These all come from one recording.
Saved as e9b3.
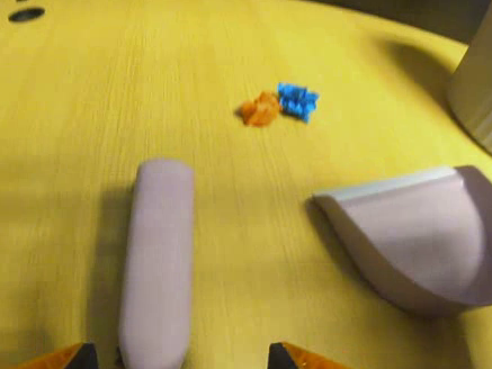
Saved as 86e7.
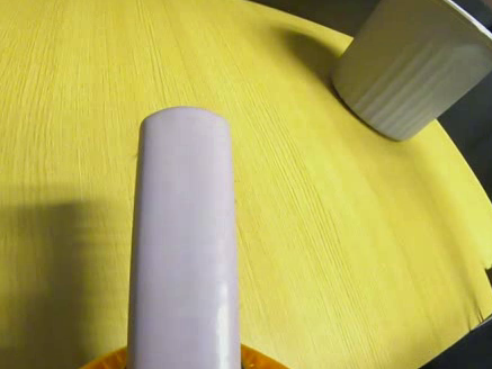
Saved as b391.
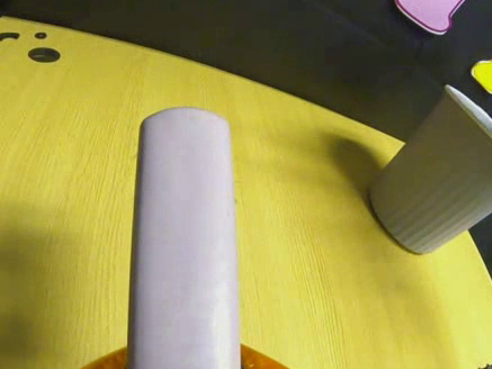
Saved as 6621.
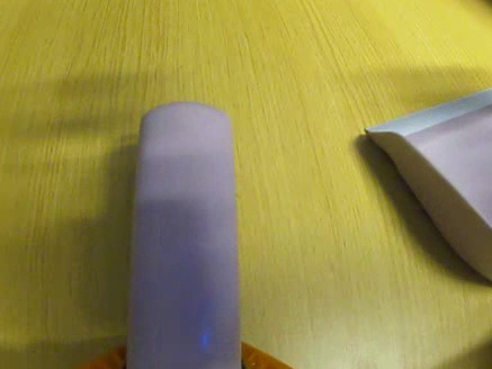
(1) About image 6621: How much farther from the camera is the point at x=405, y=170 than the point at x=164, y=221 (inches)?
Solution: 3.2 inches
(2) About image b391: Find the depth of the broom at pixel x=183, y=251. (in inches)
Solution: 4.4 inches
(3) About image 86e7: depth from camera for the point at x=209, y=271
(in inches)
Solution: 4.2 inches
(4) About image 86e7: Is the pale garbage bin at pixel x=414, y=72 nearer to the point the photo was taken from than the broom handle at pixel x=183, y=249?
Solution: no
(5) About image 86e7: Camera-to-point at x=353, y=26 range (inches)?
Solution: 26.9 inches
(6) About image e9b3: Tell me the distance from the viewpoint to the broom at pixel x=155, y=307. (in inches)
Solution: 5.9 inches
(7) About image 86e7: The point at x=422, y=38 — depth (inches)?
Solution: 13.5 inches
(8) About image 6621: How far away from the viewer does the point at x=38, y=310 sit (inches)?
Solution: 6.0 inches
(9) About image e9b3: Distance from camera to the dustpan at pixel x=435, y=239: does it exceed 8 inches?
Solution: yes
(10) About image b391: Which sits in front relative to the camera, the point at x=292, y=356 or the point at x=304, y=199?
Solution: the point at x=292, y=356
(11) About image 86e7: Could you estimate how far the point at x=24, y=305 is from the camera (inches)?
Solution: 6.3 inches
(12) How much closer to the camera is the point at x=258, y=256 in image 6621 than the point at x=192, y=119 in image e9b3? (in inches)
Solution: 5.5 inches
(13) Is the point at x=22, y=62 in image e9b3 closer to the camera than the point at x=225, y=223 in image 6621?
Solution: no
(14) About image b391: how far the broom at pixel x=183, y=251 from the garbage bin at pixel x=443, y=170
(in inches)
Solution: 15.2 inches
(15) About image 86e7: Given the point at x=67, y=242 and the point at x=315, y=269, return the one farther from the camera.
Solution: the point at x=315, y=269
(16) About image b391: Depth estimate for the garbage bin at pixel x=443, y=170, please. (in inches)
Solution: 15.4 inches
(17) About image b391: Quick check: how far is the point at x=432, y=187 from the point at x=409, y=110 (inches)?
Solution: 13.0 inches
